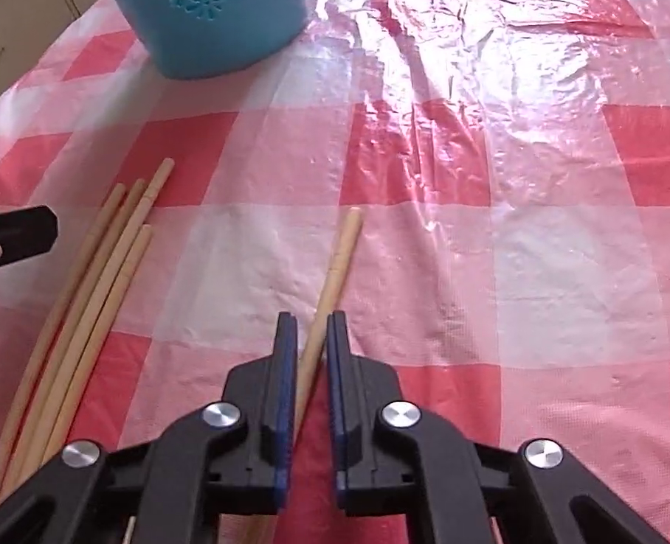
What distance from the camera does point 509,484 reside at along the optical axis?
72mm

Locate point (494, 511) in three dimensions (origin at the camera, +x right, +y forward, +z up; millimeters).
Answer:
(30, 73, -45)

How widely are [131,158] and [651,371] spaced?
0.226 metres

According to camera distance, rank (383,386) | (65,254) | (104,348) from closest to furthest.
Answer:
(383,386) < (104,348) < (65,254)

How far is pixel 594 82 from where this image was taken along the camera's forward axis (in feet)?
0.554

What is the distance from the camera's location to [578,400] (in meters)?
0.109

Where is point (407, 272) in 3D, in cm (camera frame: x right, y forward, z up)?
(2.3, 14.1, 0.0)

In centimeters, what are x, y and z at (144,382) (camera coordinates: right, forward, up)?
(-6.1, 13.6, -3.7)

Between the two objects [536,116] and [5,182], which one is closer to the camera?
[536,116]

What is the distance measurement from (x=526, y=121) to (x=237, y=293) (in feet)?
0.425

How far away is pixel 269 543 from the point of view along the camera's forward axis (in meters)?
0.105

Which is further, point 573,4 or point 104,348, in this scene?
point 573,4

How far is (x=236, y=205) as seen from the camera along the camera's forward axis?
16.9 cm

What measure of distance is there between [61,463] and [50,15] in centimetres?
155.5

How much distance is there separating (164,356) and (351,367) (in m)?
0.070

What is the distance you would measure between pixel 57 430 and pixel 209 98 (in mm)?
169

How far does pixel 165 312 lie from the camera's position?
0.489 ft

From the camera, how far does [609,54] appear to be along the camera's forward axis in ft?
0.580

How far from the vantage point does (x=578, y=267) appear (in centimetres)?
12.9

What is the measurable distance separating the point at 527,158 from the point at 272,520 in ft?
0.482

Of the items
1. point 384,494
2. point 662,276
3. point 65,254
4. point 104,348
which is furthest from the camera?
point 65,254

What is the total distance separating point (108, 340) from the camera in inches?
5.76

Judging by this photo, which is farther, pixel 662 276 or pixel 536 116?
pixel 536 116
